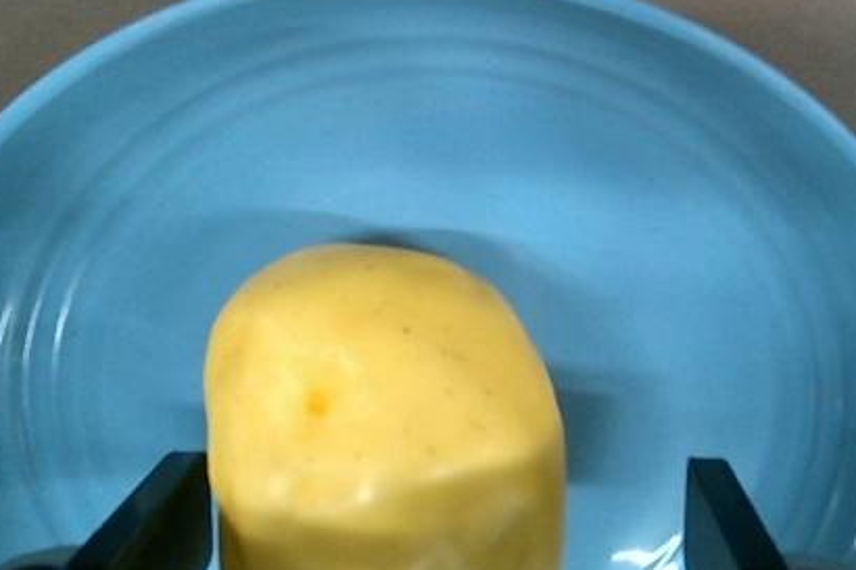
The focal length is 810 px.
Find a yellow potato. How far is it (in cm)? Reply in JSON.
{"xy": [385, 426], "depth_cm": 12.0}
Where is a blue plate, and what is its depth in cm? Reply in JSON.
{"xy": [727, 287], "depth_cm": 15.2}
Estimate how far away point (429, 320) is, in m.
0.13
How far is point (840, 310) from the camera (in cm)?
14.8
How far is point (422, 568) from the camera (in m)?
0.12
